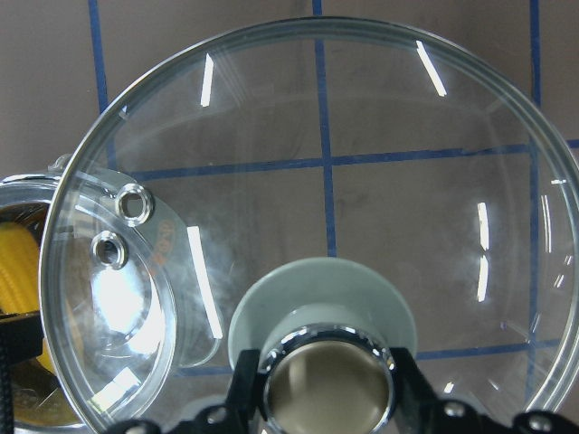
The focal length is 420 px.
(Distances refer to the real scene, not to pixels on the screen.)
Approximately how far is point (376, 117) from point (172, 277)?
0.28 metres

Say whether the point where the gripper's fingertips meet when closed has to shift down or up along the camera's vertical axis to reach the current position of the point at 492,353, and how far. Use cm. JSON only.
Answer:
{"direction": "down", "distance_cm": 10.3}

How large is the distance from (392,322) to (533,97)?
0.43 m

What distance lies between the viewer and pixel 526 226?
0.46m

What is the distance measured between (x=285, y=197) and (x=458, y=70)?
292 mm

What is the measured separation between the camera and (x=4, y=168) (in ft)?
1.54

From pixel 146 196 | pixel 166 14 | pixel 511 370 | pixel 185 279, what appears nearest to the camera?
pixel 146 196

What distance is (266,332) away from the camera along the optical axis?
0.492 feet

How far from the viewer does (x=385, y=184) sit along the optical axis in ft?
1.55

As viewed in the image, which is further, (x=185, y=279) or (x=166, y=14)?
(x=166, y=14)

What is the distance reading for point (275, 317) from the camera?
15.0 centimetres

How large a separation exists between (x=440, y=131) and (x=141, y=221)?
328 millimetres

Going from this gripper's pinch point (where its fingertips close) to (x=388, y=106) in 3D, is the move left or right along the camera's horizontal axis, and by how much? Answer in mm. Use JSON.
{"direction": "right", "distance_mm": 80}

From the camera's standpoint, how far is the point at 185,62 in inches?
6.88

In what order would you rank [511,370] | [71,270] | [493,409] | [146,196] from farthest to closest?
[511,370]
[493,409]
[146,196]
[71,270]

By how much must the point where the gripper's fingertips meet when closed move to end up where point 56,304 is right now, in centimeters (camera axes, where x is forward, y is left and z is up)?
(2.2, 11.4, 2.1)

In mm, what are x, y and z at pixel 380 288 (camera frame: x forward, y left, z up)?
(149, -30, -27)

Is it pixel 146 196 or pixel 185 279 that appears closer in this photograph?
pixel 146 196

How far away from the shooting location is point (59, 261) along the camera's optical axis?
0.18 meters

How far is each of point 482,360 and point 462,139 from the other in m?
0.26

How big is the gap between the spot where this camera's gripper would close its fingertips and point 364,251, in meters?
0.33

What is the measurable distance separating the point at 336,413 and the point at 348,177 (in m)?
0.36

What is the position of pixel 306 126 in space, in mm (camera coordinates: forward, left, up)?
(428, -11, 90)

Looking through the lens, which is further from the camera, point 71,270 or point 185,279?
point 185,279

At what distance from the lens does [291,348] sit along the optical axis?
130 millimetres

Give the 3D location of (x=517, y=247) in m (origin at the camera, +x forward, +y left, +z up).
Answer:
(0.465, -0.247, -0.037)

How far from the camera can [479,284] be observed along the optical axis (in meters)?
0.47
